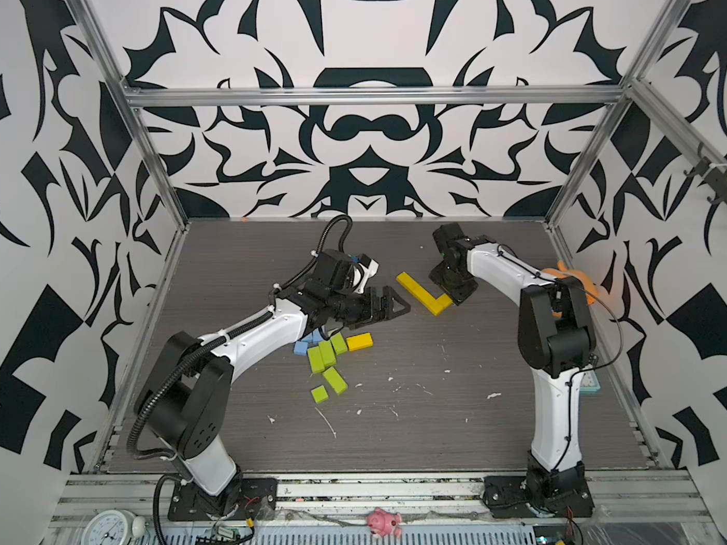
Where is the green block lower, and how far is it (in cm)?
(331, 376), 90.2 cm
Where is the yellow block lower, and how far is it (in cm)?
(354, 343), 95.7 cm
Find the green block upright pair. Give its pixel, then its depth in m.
(320, 357), 0.931 m
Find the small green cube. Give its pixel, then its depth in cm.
(319, 393), 88.0 cm
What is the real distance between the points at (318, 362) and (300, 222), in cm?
48.8
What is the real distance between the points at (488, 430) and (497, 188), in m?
0.69
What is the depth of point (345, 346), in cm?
94.8
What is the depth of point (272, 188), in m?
1.18
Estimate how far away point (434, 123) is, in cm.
102.0
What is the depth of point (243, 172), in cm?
113.8
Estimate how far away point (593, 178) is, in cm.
108.9
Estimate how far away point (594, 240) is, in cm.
108.4
